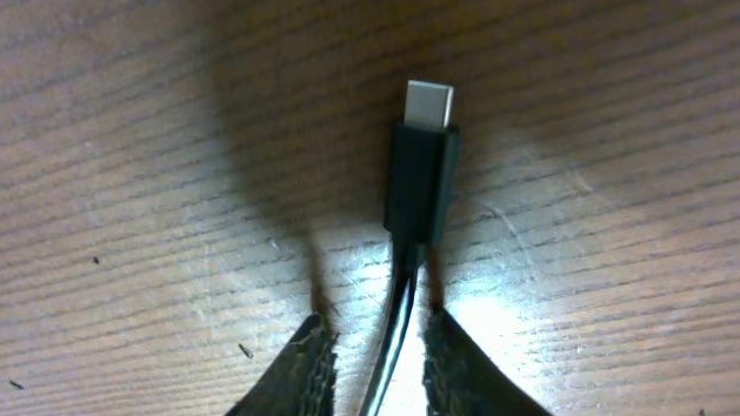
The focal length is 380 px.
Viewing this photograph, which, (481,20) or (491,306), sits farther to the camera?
(491,306)

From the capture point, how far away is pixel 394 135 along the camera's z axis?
2.81 inches

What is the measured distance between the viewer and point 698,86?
67 mm

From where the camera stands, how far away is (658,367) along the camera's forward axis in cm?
10.3

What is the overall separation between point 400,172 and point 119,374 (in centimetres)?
10.7

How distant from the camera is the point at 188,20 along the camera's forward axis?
6.4cm

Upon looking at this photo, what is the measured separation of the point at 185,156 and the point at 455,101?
0.055 meters

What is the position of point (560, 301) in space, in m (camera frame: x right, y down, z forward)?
(0.046, 0.023, 0.093)

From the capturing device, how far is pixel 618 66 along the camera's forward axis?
6.6cm

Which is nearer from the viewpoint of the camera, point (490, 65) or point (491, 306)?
point (490, 65)

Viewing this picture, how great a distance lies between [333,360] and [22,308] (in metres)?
0.084

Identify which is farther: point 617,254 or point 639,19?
point 617,254

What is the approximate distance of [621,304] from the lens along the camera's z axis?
93 mm

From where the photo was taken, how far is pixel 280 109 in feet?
0.235

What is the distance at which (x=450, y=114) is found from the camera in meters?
0.070

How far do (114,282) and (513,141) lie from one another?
99mm

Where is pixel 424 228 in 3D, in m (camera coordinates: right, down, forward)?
(0.011, 0.004, 0.077)

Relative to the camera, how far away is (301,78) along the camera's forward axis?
68mm

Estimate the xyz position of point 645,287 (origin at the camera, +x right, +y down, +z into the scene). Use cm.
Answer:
(6.5, 1.9, 9.0)

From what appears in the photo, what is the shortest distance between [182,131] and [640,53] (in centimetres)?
8.4

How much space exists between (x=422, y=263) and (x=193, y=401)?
0.088 meters
